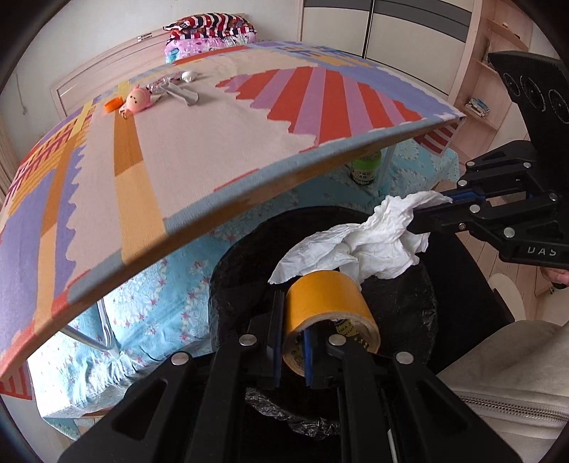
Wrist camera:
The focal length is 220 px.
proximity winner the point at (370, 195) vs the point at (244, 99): The point at (244, 99).
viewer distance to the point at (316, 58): 0.293 m.
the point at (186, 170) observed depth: 0.114 m.
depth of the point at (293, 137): 0.134 m.
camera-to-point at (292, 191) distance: 0.451 m.
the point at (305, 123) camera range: 0.148 m.
